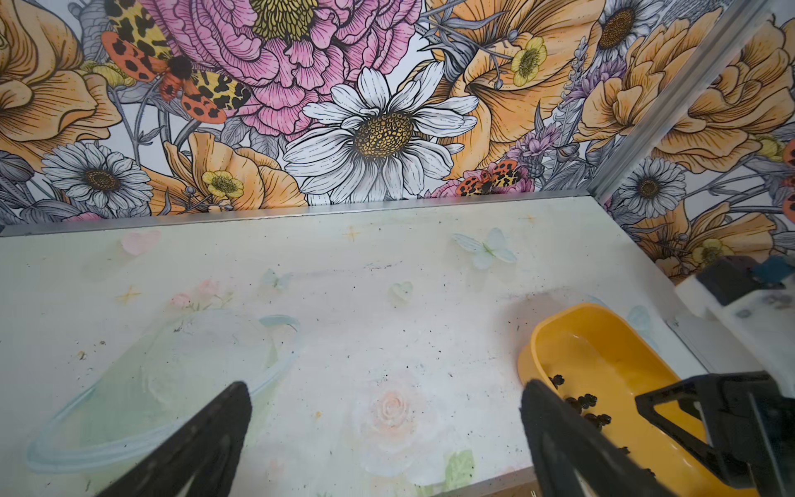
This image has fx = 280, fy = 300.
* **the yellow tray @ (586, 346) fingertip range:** 18 in
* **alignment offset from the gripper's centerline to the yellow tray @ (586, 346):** 12 in right, then 9 in down
